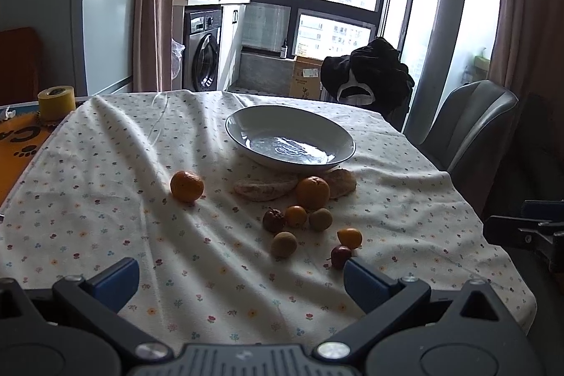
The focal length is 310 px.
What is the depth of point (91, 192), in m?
0.362
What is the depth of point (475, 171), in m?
1.043
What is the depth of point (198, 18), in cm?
172.4
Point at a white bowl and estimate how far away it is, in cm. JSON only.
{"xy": [291, 140], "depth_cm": 52.7}
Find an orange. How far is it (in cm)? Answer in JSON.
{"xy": [187, 187], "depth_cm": 35.6}
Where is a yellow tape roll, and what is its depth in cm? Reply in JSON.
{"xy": [57, 100], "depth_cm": 51.6}
